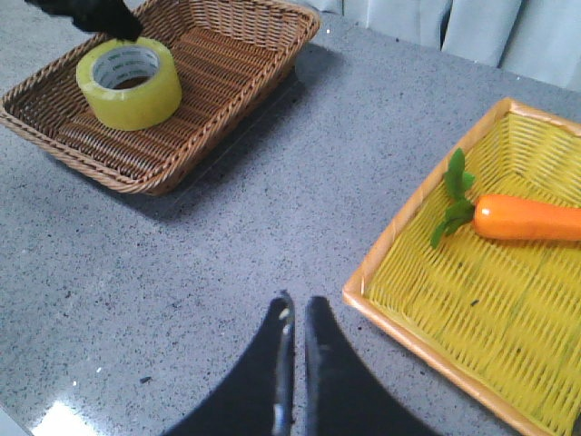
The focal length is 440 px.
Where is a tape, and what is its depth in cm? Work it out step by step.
Location: (137, 91)
Edge pixels: (86, 98), (175, 68)
Span in the image = √((175 − 86)² + (98 − 68)²) = 94 px
Actual span ≈ 10.6 cm
Distance = focal length × actual span / span in the image = 440 × 10.6 / 94 = 49.6 cm
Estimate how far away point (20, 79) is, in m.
0.63
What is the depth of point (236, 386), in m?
0.08
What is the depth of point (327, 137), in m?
0.53
